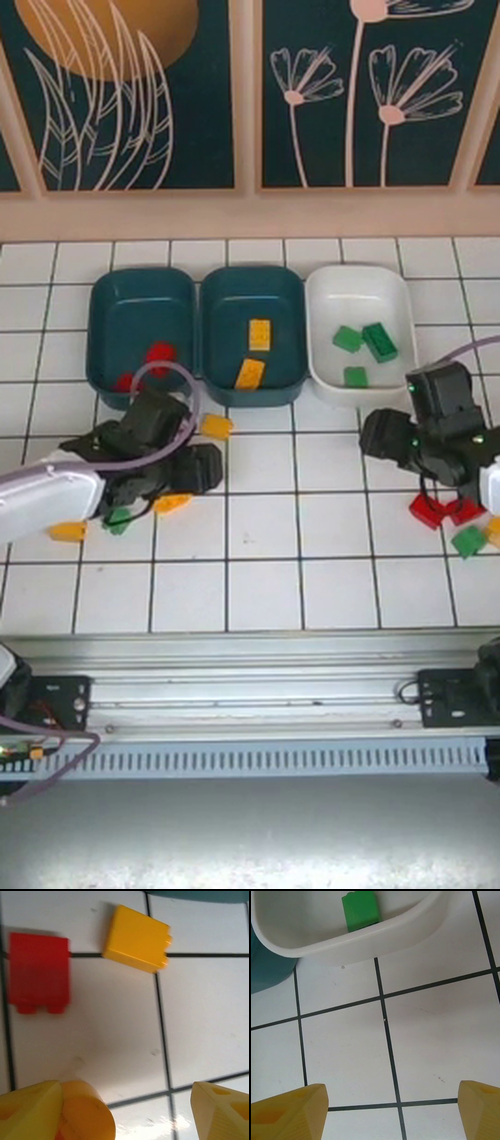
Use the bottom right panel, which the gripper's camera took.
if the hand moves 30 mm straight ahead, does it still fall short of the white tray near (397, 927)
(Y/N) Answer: Y
